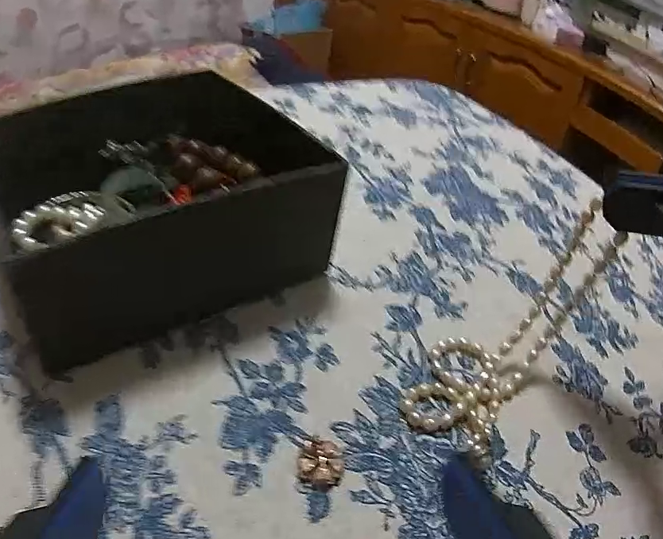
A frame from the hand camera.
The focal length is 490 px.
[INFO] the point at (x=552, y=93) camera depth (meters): 1.21
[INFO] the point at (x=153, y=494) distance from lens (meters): 0.13
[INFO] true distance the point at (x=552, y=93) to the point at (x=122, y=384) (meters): 1.37
